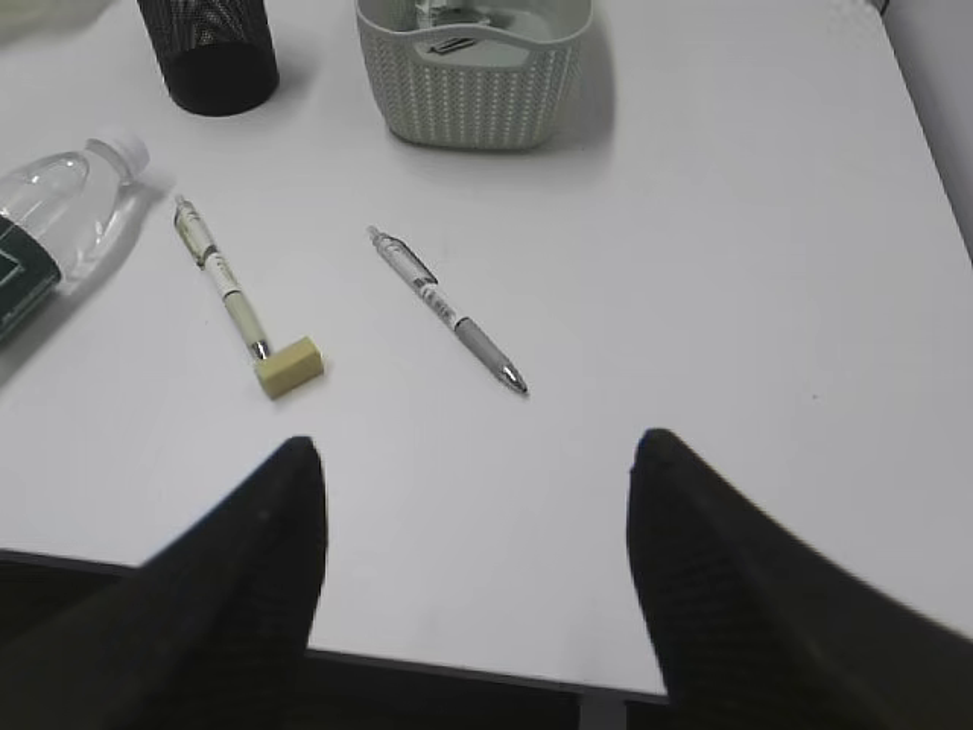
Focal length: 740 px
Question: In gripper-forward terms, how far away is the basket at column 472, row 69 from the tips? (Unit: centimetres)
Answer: 36.3

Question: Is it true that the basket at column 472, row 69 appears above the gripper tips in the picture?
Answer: yes

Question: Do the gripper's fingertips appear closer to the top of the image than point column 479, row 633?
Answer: yes

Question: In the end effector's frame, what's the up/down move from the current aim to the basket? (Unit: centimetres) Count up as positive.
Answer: 3.5

